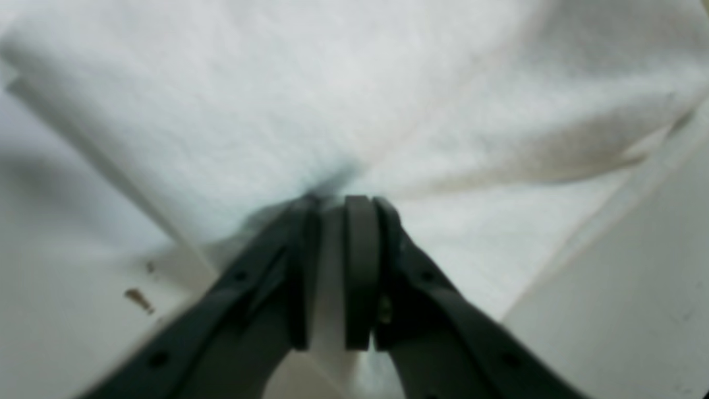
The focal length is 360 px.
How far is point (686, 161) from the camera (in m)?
0.14
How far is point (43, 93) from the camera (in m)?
0.10
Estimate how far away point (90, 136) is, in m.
0.10
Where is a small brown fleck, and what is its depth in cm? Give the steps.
Pixel: (135, 295)
Endpoints: (127, 289), (154, 309)
Size in the image = sqrt((154 - 127)^2 + (309 - 289)^2) = 34 px
Physical size: about 1.0 cm
Distance from the camera = focal length * physical size / size in the image = 360 * 1.0 / 34 = 10.6 cm
